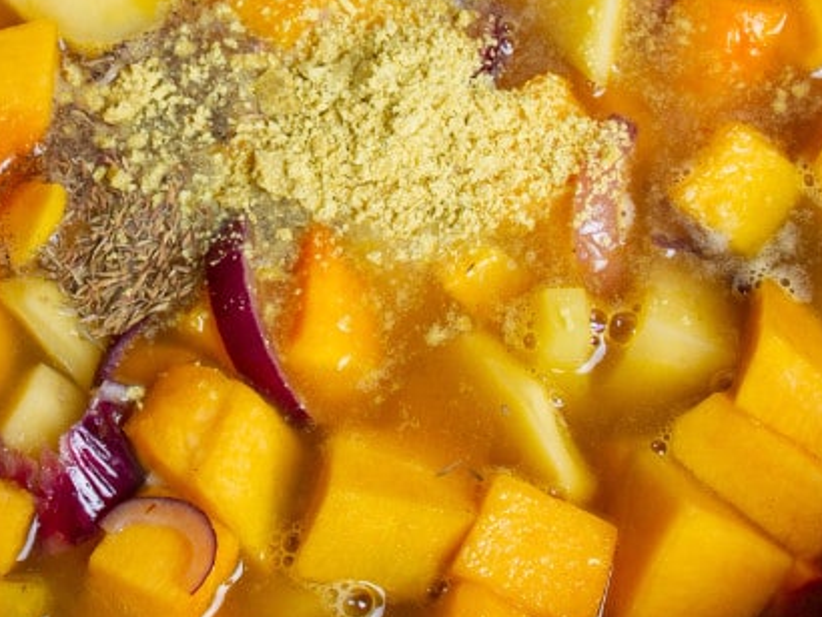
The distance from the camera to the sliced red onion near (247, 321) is 37.6 cm.
